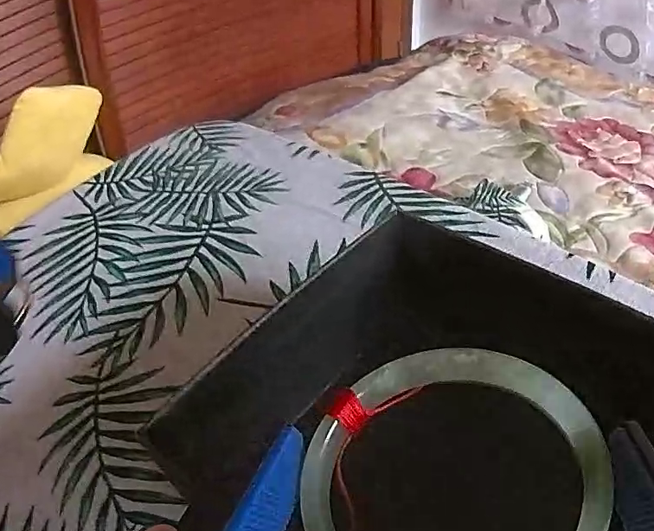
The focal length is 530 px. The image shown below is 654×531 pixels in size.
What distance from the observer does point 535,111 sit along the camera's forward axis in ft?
3.30

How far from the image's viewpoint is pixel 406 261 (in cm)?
20.3

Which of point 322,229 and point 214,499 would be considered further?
point 322,229

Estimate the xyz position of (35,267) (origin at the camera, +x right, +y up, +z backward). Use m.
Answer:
(-0.188, 0.001, -0.303)

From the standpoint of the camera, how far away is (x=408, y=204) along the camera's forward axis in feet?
1.00

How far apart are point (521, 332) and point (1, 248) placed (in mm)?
169

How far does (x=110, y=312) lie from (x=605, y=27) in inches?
76.94

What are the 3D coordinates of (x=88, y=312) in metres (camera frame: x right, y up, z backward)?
(-0.129, -0.023, -0.265)

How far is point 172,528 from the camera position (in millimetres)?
78

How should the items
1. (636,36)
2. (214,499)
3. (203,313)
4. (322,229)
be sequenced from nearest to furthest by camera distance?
(214,499)
(203,313)
(322,229)
(636,36)

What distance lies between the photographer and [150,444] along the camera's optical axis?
138 mm

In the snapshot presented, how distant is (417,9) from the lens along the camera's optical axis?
2122 millimetres

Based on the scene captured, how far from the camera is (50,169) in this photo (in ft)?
1.85

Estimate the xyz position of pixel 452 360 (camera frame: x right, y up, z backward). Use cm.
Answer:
(3.0, -2.3, -12.6)

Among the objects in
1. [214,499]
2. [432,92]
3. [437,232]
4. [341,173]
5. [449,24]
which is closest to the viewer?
[214,499]

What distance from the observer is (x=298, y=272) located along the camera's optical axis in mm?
269

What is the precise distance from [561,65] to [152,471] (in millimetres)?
1291

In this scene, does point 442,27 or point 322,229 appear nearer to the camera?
point 322,229

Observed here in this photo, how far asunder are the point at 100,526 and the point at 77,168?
521mm

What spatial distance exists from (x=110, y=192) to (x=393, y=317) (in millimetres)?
244

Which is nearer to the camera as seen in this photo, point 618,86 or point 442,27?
point 618,86

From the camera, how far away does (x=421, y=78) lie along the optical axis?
1.05 meters

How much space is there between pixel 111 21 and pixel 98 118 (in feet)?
0.55
